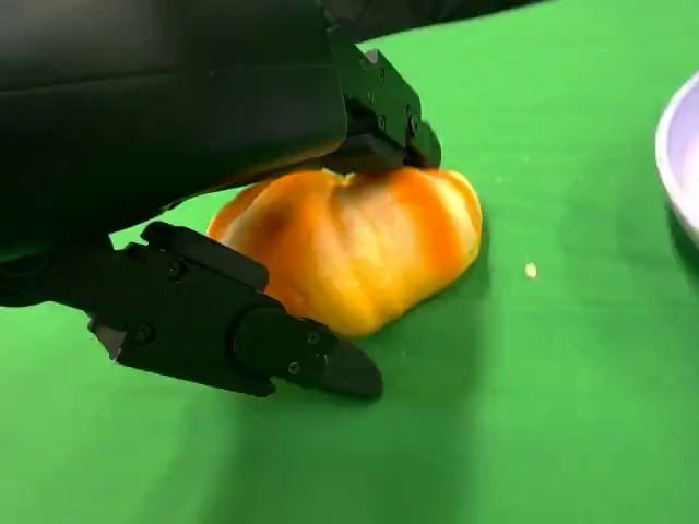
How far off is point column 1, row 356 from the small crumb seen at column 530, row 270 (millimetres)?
270 mm

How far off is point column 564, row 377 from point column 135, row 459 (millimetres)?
144 mm

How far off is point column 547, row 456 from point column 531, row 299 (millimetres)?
52 mm

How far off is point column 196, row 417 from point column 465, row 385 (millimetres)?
96 mm

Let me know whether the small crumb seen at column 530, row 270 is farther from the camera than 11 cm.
yes

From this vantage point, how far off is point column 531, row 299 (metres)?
0.141 m

